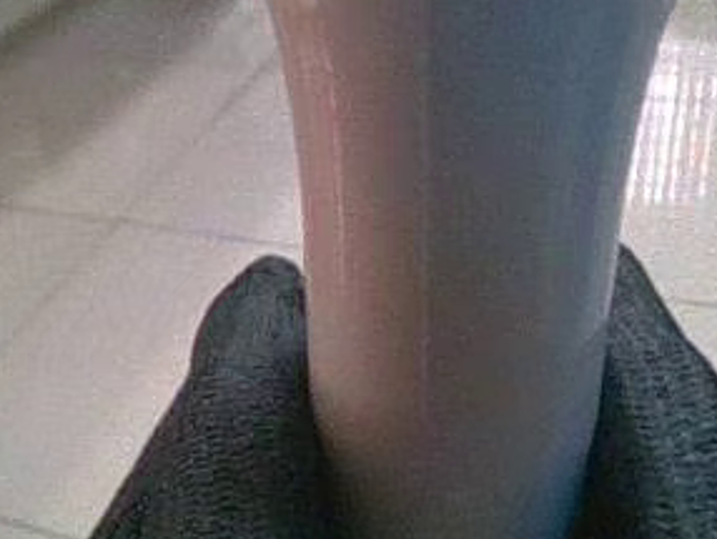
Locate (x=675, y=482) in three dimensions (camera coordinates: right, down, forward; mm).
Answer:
(20, 13, 64)

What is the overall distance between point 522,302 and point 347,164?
1.3 cm

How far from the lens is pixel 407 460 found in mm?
64

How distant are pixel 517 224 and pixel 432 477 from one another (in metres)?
0.018

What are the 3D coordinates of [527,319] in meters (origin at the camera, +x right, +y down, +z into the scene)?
(0.010, 0.003, 0.059)

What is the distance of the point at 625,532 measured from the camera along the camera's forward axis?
0.065 meters

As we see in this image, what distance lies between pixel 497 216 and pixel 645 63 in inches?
0.49

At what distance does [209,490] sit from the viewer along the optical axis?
6.3 cm

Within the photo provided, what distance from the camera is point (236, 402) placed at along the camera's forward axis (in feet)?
0.227

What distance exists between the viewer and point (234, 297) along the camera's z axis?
0.082m

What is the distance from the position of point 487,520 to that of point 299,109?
1.12 inches

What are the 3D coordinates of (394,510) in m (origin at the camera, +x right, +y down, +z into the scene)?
(0.002, 0.016, 0.066)

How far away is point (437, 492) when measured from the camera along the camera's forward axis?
0.212 feet

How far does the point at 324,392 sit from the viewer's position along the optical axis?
0.066 m

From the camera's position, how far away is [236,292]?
82mm

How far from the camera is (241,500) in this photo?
0.063 meters
